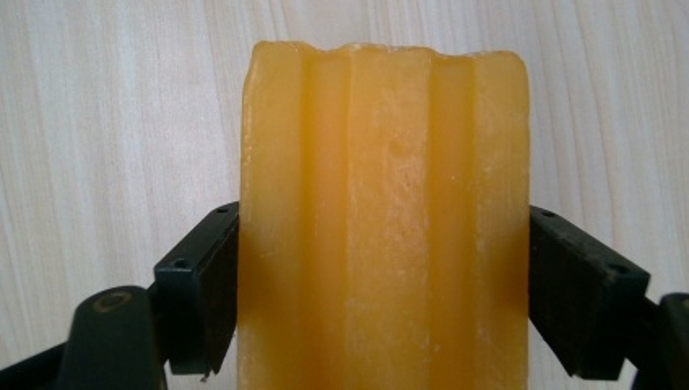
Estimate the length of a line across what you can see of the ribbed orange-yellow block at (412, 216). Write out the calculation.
Physical size ≈ 6.4 cm
Opposite edges: (240, 215), (526, 218)
Size in pixels = √((526 − 240)² + (218 − 215)²) = 286 px
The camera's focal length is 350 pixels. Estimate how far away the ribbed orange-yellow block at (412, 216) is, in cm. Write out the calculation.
Depth = focal length × physical size ÷ size in pixels = 350 × 6.4 ÷ 286 = 7.8 cm
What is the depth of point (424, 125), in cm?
7.8
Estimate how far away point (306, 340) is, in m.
0.08
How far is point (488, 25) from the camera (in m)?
0.17
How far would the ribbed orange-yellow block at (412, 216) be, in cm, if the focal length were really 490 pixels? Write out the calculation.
Depth = focal length × physical size ÷ size in pixels = 490 × 6.4 ÷ 286 = 11.0 cm
